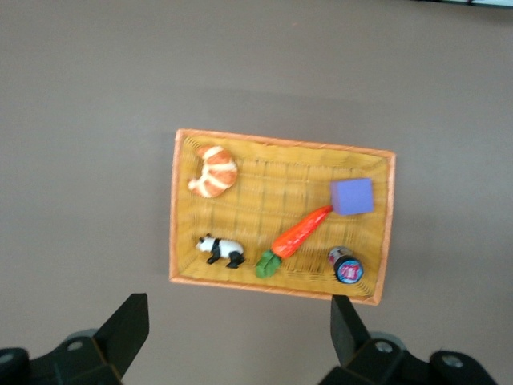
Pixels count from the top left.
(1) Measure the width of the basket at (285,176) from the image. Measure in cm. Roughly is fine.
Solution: Approximately 28 centimetres.
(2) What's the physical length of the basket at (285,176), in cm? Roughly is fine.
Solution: Approximately 40 centimetres.
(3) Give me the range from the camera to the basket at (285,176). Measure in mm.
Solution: Approximately 617 millimetres.
